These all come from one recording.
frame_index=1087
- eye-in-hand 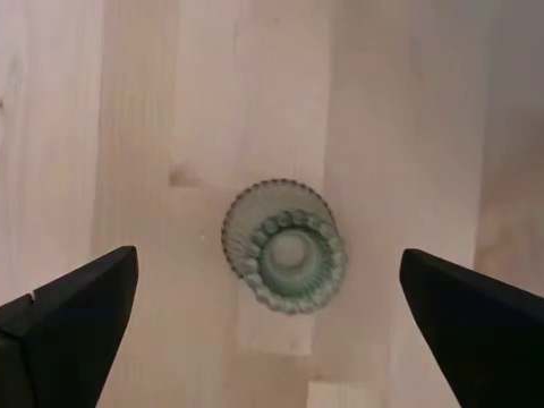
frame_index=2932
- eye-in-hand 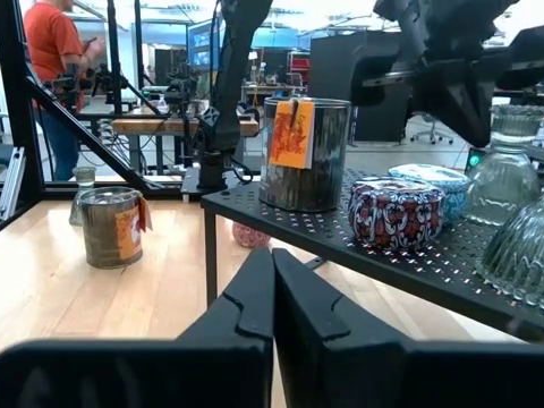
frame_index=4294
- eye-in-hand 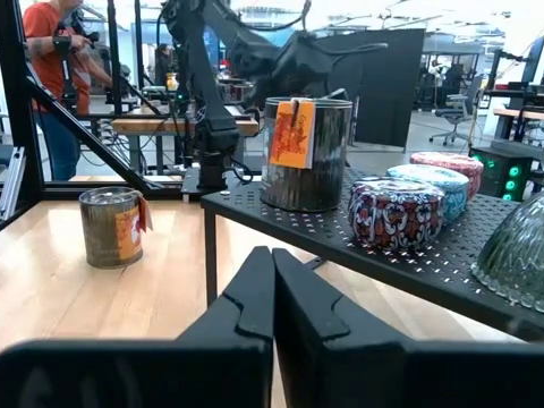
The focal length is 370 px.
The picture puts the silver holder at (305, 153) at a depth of 0.320 m.
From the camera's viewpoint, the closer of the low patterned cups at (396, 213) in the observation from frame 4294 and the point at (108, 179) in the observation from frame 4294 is the low patterned cups at (396, 213) in the observation from frame 4294.
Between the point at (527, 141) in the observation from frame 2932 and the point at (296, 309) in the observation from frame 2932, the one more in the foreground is the point at (296, 309) in the observation from frame 2932.
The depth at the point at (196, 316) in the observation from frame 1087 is 0.228 m.
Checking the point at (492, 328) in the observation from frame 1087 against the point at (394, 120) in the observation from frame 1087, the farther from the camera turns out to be the point at (394, 120) in the observation from frame 1087.
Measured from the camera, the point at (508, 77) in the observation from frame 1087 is 0.233 m away.
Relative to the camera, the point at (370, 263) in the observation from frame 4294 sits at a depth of 0.258 m.
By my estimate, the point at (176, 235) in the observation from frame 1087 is 0.225 m from the camera.
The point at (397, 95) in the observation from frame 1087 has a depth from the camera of 0.230 m.
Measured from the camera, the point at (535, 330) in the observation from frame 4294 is 0.208 m away.
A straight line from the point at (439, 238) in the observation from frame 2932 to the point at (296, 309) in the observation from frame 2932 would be 0.253 m long.
